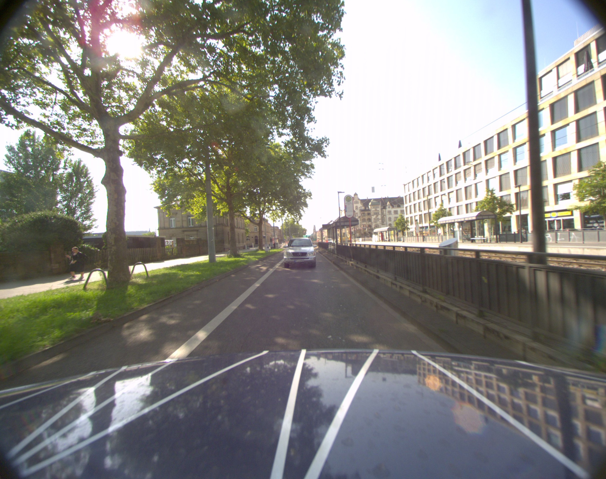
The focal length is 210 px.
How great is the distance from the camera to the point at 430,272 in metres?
4.14

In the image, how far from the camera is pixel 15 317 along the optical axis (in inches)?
199

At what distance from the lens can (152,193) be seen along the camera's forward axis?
23850 millimetres

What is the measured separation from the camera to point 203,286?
25.7 feet

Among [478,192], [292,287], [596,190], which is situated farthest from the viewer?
[478,192]

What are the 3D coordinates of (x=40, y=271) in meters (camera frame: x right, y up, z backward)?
(-15.60, -1.89, -12.81)

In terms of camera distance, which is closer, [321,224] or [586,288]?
[586,288]

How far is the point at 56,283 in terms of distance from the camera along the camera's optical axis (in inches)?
437

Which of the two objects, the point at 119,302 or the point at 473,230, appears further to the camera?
the point at 473,230

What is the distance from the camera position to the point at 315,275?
414 inches

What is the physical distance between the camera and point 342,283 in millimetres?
8186

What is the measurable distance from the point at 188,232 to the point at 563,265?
4717 centimetres

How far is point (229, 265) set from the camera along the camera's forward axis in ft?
47.8

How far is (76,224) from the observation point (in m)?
14.8

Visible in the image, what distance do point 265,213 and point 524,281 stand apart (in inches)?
1421

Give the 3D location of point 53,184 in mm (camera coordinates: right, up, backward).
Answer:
(-27441, 6065, -23840)

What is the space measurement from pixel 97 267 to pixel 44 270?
10.5ft

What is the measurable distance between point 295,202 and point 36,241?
24.8 metres

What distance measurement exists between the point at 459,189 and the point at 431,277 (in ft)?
186

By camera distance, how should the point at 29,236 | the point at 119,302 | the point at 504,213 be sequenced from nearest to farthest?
the point at 119,302
the point at 29,236
the point at 504,213

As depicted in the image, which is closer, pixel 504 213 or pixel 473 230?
pixel 473 230

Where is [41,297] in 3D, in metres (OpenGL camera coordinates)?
(-8.99, -1.99, -7.40)

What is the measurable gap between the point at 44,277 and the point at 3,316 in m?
11.3
